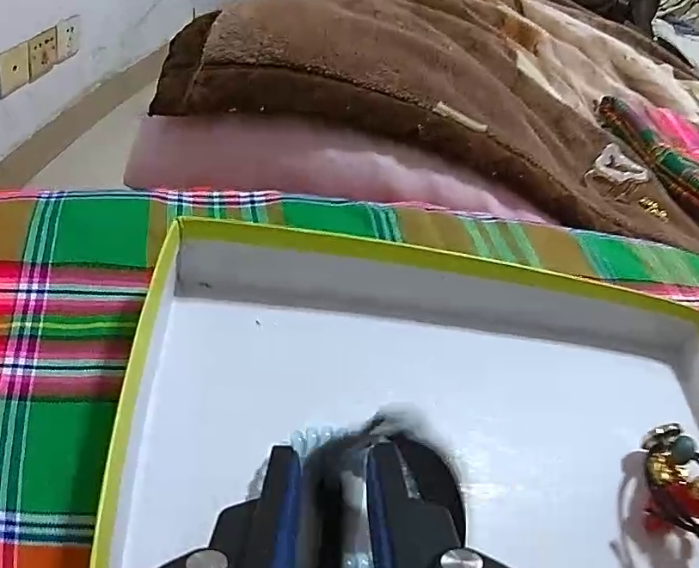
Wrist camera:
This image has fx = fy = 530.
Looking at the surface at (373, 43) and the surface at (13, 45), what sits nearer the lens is the surface at (373, 43).
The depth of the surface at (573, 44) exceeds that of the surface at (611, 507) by 67 centimetres.
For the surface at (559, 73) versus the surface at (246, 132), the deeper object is the surface at (559, 73).
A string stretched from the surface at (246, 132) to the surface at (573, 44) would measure 79 centimetres.
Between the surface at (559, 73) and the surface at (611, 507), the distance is 65 centimetres.
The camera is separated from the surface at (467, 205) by 35 centimetres.
